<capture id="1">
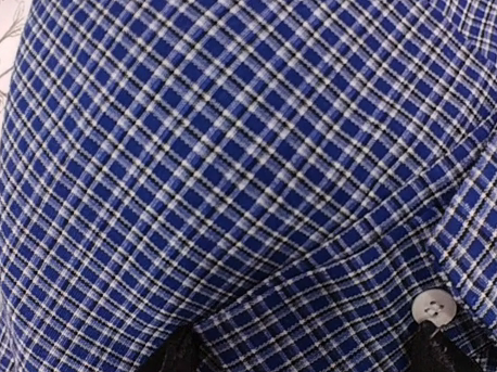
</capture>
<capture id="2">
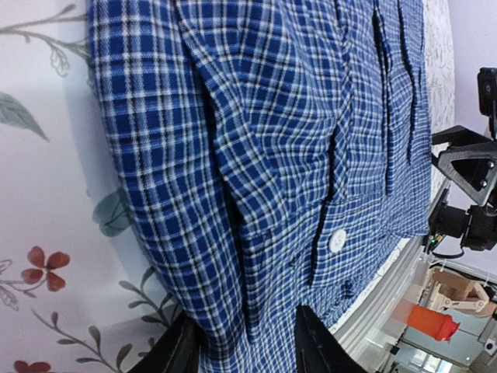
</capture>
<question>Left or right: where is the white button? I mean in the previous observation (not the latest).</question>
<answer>right</answer>
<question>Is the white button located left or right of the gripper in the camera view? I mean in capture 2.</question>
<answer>right</answer>
